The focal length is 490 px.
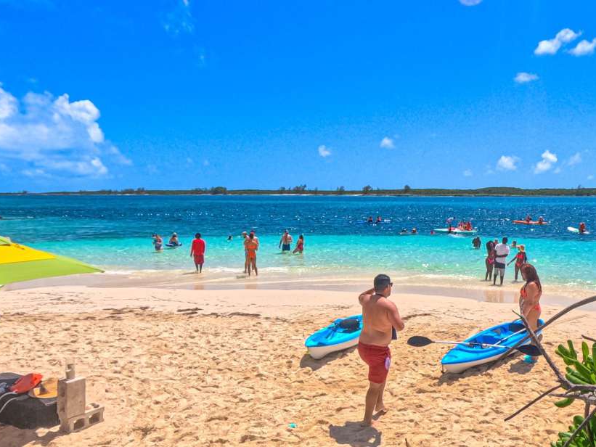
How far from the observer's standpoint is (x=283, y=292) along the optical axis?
1372cm

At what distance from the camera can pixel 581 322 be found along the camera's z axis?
9834mm

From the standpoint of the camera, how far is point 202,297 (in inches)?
516

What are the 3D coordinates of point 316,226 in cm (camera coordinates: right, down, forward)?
(204, 36, 5126)

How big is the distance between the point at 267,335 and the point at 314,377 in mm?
2179

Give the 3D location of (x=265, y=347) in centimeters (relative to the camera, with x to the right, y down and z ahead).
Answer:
(-56, 218, 872)

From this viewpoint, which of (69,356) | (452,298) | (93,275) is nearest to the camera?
(69,356)

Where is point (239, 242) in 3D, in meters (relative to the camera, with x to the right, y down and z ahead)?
(-3.74, 1.25, 32.25)

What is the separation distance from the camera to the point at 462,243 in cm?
2923

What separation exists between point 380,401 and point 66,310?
8.54 metres

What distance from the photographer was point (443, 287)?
15.2m

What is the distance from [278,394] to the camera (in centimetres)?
682

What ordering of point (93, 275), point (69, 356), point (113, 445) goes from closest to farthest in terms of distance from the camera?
point (113, 445) → point (69, 356) → point (93, 275)

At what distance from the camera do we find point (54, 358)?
829cm

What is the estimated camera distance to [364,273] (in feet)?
61.2

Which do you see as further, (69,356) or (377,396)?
(69,356)

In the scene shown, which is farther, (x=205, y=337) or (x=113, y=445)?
(x=205, y=337)

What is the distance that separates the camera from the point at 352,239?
1405 inches

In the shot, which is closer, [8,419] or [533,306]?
[8,419]

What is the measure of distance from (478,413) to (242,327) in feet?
17.0

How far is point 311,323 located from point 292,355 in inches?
75.5

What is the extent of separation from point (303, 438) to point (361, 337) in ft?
4.32

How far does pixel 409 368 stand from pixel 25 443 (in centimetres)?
501
